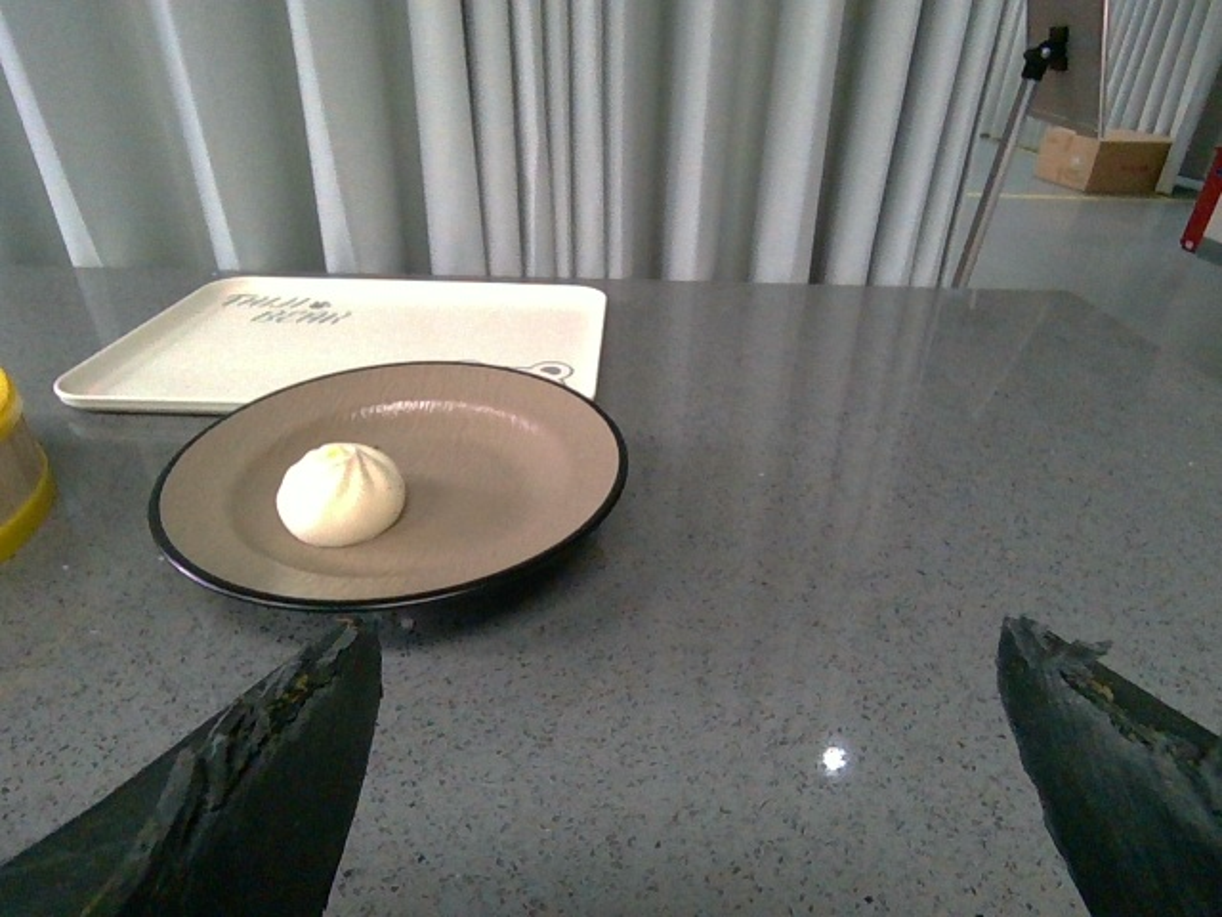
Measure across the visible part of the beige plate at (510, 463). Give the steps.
Actual size ≈ 21.8 cm
Opposite edges: (152, 525), (623, 447)
Size in the image = √((623 − 152)² + (525 − 447)²) = 477 px
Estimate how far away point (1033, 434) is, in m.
0.520
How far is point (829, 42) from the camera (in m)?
0.683
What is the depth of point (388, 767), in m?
0.279
